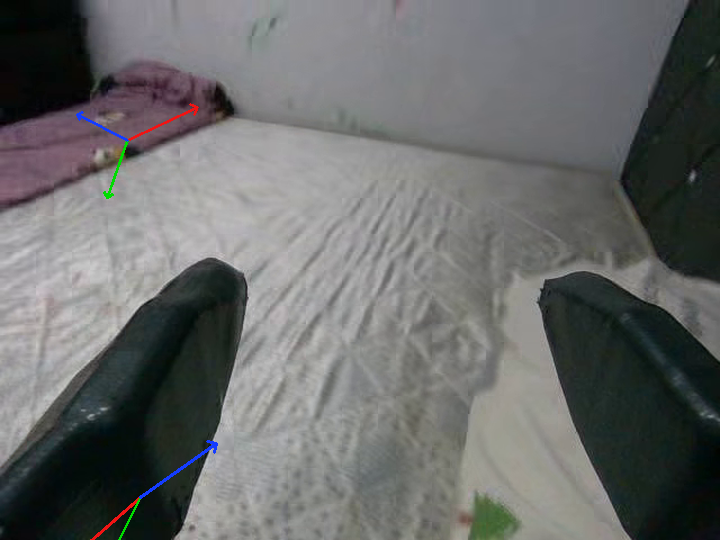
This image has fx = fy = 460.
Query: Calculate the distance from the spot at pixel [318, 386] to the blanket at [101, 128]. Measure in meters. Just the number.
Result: 1.144
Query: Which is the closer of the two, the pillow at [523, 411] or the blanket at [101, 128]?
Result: pillow
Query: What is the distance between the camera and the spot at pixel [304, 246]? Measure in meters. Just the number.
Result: 0.881
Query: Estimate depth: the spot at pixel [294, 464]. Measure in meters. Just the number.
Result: 0.500
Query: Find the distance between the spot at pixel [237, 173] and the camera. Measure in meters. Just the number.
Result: 1.166
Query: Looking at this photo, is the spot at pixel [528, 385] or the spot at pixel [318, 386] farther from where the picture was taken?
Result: spot at pixel [318, 386]
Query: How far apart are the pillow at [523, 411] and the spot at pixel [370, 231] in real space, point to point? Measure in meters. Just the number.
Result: 0.587
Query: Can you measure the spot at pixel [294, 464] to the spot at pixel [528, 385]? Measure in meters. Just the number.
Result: 0.263
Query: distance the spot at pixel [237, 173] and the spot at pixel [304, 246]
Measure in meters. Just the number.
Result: 0.402
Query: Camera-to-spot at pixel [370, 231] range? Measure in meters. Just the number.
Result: 0.954
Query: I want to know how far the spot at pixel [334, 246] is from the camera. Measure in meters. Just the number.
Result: 0.888
